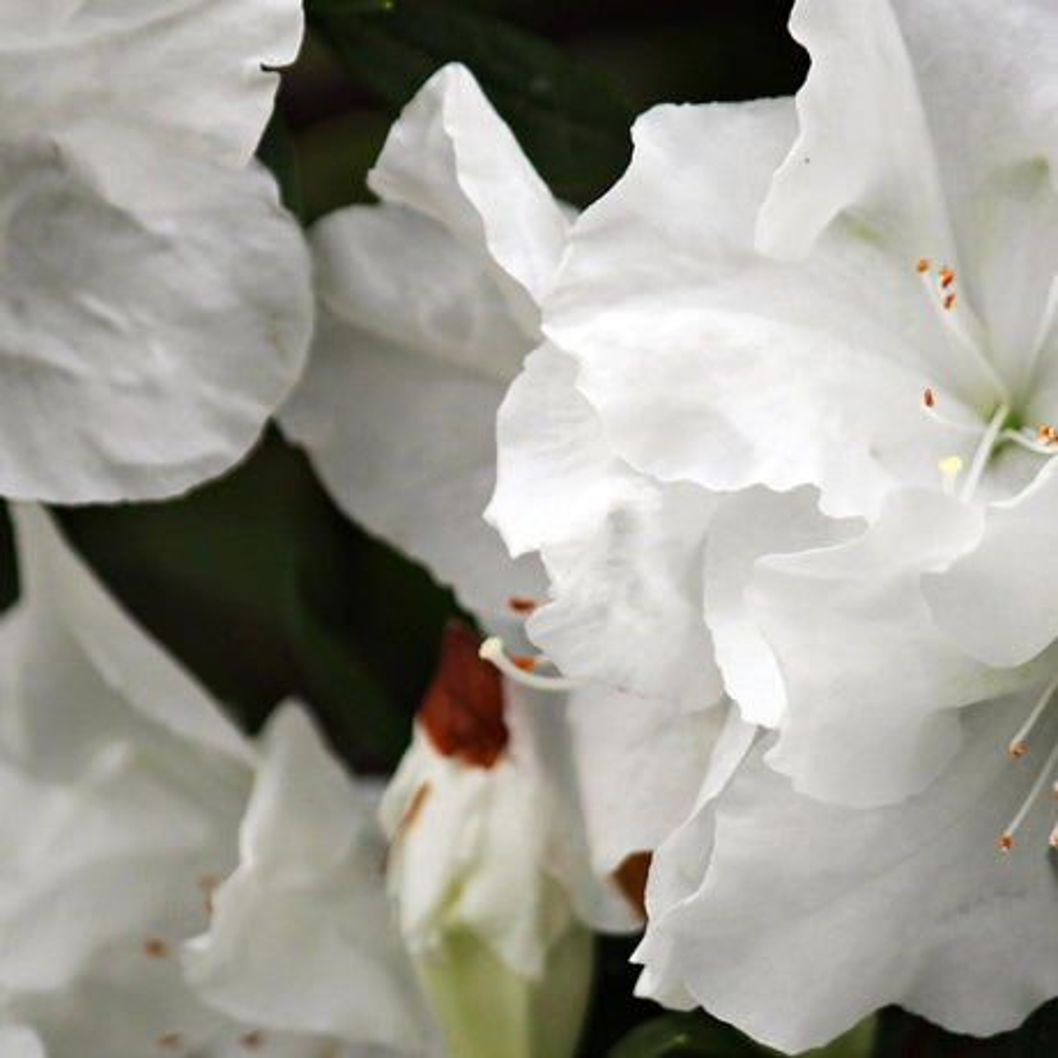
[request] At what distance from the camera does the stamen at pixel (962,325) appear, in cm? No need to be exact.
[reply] 27 cm.
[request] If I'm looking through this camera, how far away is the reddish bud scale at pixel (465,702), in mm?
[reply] 297 mm.
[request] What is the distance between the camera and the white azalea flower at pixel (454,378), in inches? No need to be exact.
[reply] 12 in.
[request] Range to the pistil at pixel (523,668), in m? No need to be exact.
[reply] 0.29 m.
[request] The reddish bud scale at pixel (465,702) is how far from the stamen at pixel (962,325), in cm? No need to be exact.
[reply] 5 cm.
